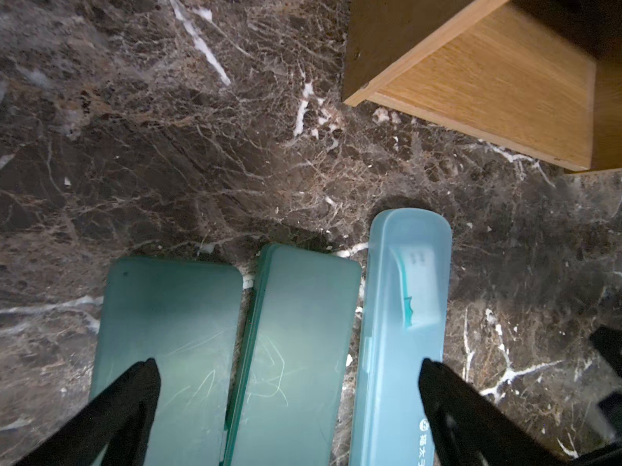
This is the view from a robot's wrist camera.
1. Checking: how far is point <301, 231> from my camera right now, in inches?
7.6 in
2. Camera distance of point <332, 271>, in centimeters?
17.5 cm
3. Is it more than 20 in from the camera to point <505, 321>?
no
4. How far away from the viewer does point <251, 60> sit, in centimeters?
17.3 cm
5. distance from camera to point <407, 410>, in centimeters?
21.3 cm
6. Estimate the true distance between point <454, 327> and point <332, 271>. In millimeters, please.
162 mm
